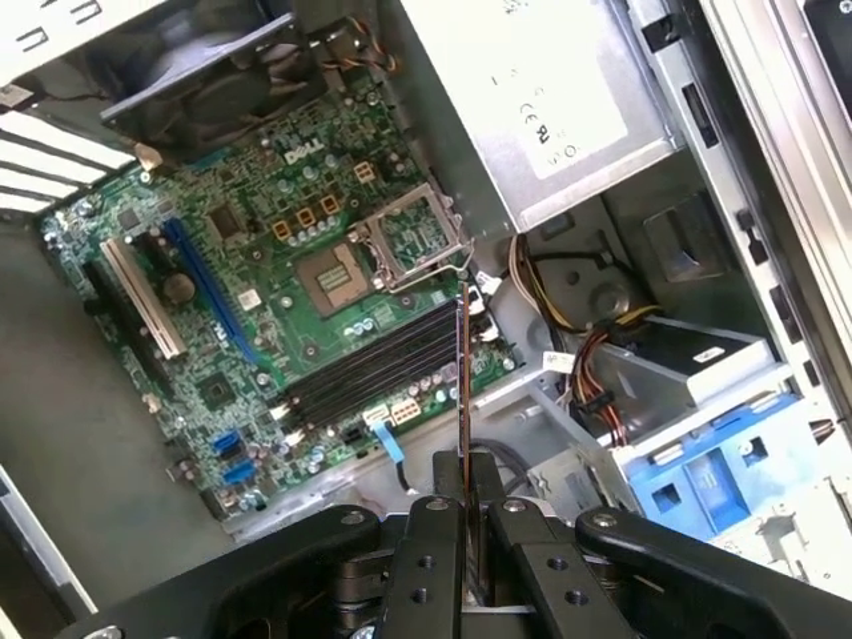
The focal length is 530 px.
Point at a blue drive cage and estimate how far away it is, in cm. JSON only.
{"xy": [755, 453], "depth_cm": 23.3}
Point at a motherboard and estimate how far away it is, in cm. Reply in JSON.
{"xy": [268, 282], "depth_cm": 36.2}
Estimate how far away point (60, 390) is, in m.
0.30
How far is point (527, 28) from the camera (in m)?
0.21
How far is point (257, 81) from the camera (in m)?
0.25
